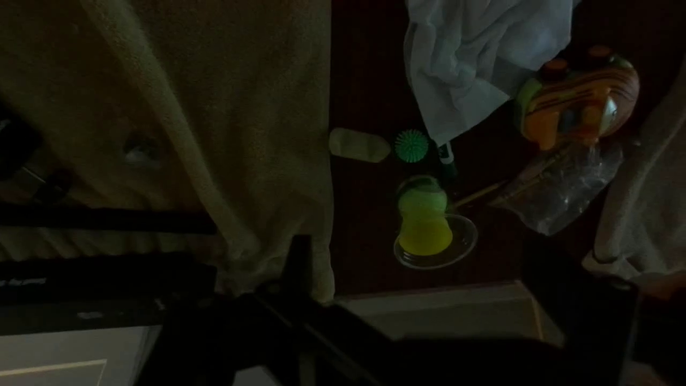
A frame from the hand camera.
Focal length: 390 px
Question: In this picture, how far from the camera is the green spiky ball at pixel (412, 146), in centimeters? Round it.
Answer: The camera is 45cm from the green spiky ball at pixel (412, 146).

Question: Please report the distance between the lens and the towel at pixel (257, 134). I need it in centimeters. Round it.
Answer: It's roughly 43cm from the lens.

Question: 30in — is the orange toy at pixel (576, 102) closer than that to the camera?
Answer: yes

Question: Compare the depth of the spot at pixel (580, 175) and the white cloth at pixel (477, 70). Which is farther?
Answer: The spot at pixel (580, 175), I'd say.

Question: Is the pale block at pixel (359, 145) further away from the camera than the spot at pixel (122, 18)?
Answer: yes

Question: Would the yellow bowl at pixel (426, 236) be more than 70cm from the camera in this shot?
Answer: no

